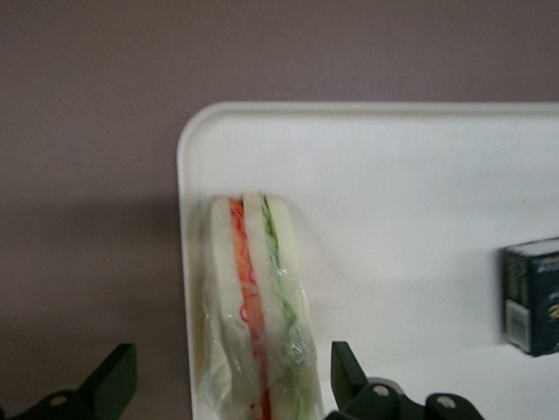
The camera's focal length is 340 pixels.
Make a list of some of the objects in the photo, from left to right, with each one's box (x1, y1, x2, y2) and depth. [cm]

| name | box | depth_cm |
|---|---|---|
| white tray | [177, 103, 559, 420] | 23.8 |
| wrapped sandwich | [203, 194, 323, 420] | 16.6 |
| small black box | [504, 238, 559, 356] | 22.4 |

